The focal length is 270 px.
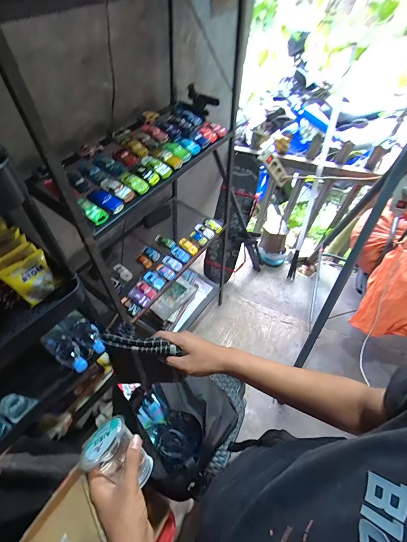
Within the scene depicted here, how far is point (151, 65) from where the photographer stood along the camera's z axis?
780 mm

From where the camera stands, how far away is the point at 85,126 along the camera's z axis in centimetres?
73.2

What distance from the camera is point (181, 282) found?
1.383 meters

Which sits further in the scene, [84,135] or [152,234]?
[152,234]

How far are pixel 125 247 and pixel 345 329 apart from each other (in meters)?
1.346

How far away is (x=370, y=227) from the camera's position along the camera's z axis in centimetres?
131.6

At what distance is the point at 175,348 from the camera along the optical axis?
45.0cm

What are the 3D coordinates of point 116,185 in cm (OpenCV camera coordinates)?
(-20.0, -19.7, 62.6)

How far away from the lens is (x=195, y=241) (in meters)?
1.064

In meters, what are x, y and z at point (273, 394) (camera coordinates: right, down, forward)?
(0.116, 0.208, 0.457)

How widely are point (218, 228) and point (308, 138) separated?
176.7cm

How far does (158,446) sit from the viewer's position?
0.723 meters

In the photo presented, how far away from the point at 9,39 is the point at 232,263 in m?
1.396

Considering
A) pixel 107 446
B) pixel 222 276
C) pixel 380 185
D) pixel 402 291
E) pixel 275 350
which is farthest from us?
pixel 222 276

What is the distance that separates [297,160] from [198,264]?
2.809 feet

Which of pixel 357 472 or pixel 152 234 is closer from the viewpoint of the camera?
pixel 357 472

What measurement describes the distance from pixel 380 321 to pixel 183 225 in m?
0.999

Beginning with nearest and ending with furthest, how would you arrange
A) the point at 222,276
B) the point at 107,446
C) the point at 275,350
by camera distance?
the point at 107,446
the point at 275,350
the point at 222,276

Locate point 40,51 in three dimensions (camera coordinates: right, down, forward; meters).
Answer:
(-0.345, -0.465, 0.578)

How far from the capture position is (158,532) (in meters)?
0.673

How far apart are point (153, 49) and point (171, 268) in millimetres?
649

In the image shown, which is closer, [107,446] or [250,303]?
[107,446]

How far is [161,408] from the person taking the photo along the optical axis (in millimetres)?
793
